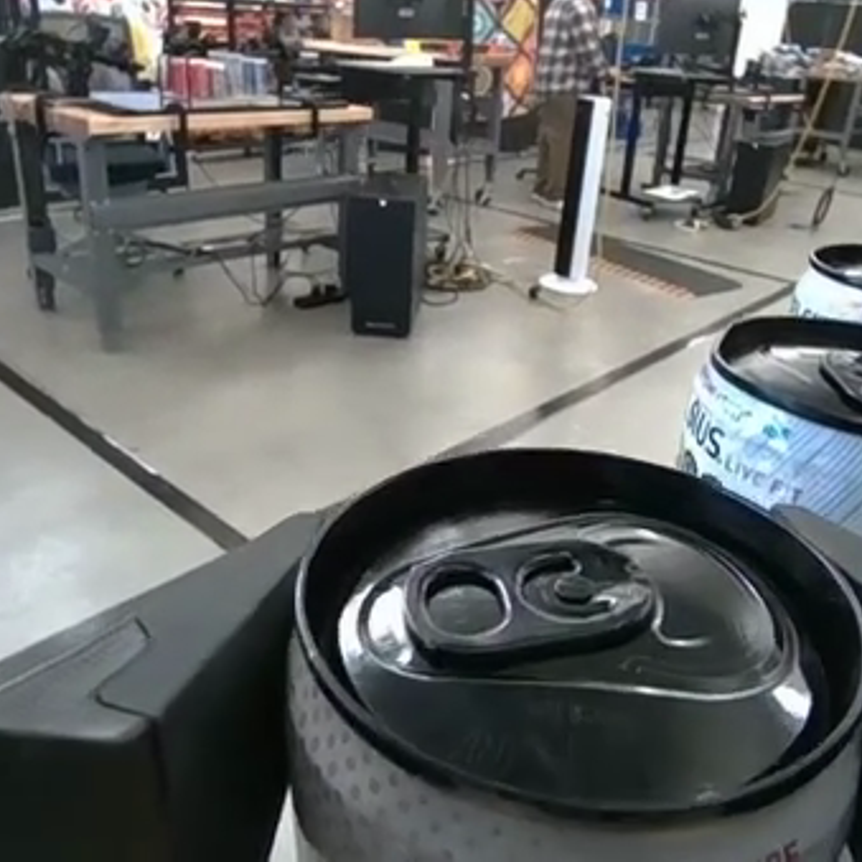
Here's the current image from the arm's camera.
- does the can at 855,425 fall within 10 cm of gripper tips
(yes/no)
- yes
